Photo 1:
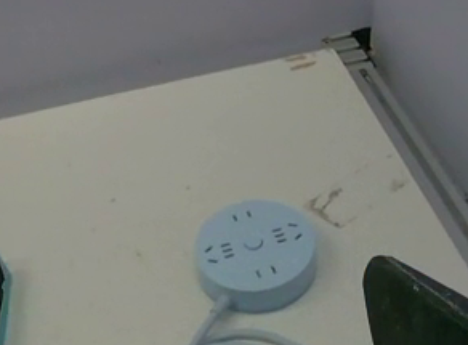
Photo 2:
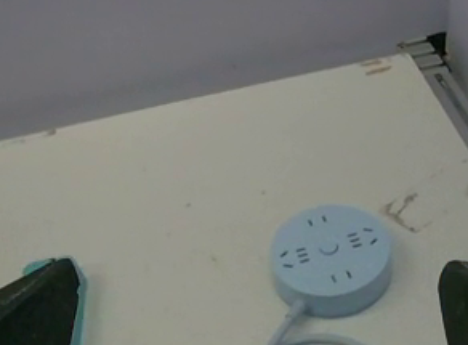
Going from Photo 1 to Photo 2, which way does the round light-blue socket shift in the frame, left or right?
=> right
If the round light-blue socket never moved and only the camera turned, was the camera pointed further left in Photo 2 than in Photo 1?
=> yes
